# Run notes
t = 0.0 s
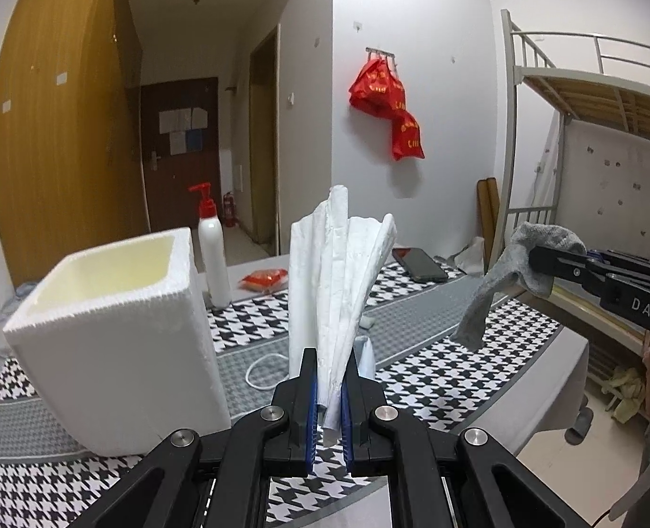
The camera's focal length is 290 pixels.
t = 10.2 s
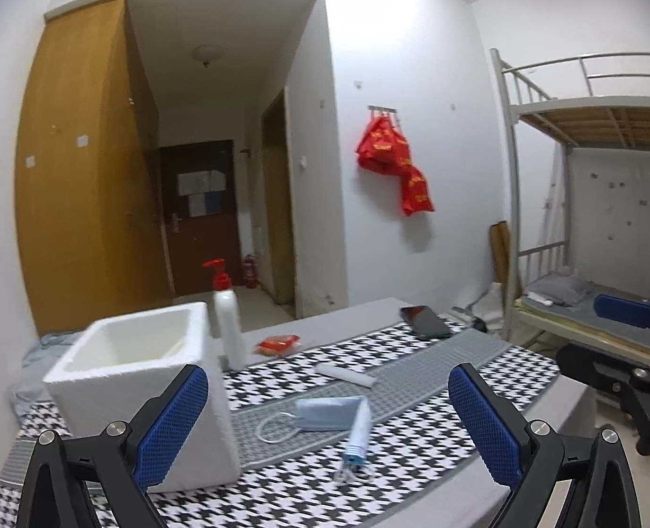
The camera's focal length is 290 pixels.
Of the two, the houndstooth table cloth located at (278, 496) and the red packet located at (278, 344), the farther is the red packet.
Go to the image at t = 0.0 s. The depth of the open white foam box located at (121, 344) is 16.1 cm.
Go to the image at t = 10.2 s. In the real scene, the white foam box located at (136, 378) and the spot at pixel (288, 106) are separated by 234.2 cm, point to point.
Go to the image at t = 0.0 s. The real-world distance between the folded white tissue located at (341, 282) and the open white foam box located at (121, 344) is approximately 16.2 cm.
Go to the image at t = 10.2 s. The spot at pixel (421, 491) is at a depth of 21.7 cm.
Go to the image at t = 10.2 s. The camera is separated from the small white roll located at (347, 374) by 44.4 cm.
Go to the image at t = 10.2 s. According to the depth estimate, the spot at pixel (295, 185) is 216.7 cm from the camera.
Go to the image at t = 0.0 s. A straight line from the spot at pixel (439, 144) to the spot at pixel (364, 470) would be 205.4 cm long.
